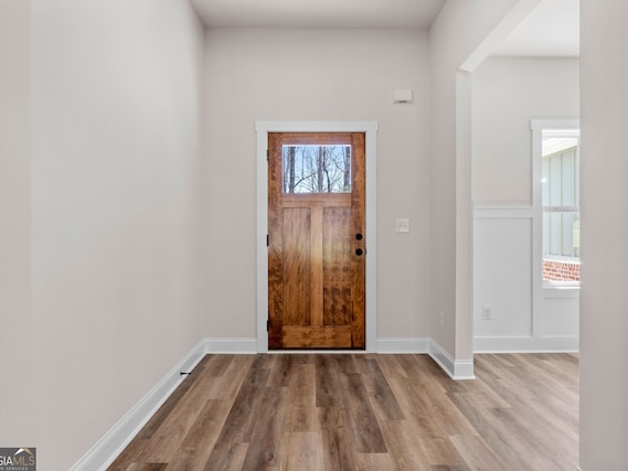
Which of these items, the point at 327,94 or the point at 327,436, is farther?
the point at 327,94

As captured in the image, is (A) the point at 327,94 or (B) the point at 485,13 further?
(A) the point at 327,94

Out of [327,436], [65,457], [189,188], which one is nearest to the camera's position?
[65,457]

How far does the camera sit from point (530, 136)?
12.4 feet

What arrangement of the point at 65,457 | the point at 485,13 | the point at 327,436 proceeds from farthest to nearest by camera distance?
the point at 485,13 → the point at 327,436 → the point at 65,457

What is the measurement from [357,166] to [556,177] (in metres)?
2.03

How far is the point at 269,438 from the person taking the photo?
2.16 m

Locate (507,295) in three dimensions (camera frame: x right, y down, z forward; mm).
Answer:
(1838, 567, 3783)

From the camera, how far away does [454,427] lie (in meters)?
2.28

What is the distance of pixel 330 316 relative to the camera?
3799mm

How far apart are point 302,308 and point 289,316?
0.15 m

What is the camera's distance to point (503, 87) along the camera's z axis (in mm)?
3823

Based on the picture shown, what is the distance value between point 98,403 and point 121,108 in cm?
147

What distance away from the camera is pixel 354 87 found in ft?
12.4

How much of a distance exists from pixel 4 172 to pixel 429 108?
11.0 feet

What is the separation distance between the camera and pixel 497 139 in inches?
150

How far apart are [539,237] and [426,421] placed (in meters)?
2.32

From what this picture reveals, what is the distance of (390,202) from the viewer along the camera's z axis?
12.4 ft

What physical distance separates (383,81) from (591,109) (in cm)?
245

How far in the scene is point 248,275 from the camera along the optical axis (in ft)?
12.5

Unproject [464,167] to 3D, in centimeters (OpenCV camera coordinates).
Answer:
(118, -54, 314)

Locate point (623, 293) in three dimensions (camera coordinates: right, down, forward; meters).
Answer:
(1.11, 0.21, 1.42)

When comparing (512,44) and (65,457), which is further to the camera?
(512,44)
